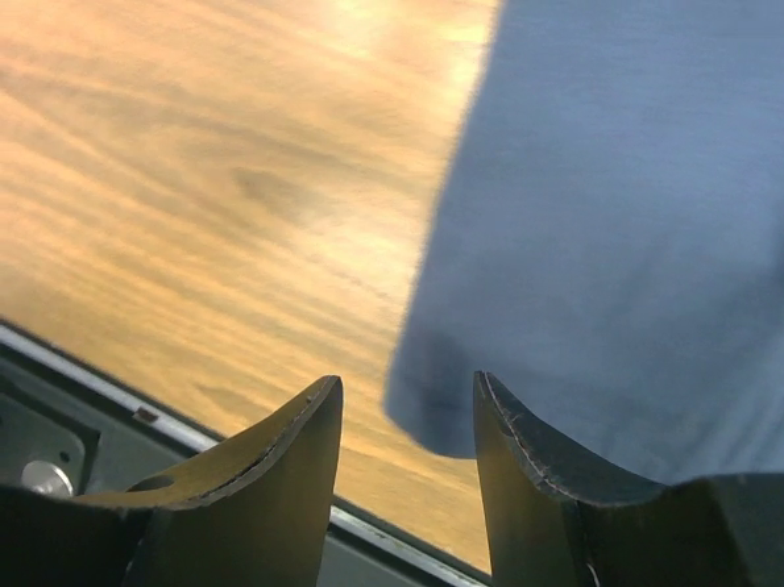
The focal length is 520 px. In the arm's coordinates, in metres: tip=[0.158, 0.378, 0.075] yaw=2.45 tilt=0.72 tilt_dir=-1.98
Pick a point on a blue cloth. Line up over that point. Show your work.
Blue cloth: at (634, 259)
Going straight down, the gripper lands at: (441, 348)
Error right in the picture ≈ 0.066 m
Error up in the picture ≈ 0.033 m
Picture right, in the arm's axes = (cos(yaw), sin(yaw)) = (cos(2.45), sin(2.45)) = (-0.770, 0.638)
Picture up, in the arm's axes = (-sin(yaw), cos(yaw)) = (-0.638, -0.770)
Move = error right · picture right + error up · picture up = 0.066 · (-0.770, 0.638) + 0.033 · (-0.638, -0.770) = (-0.072, 0.017) m
Goal = tip + move = (0.158, 0.378) + (-0.072, 0.017) = (0.086, 0.395) m
Distance to move = √((-0.072)² + 0.017²) = 0.074 m
Lined up to begin with (within 0.02 m)? 0.074 ≥ 0.02, so no
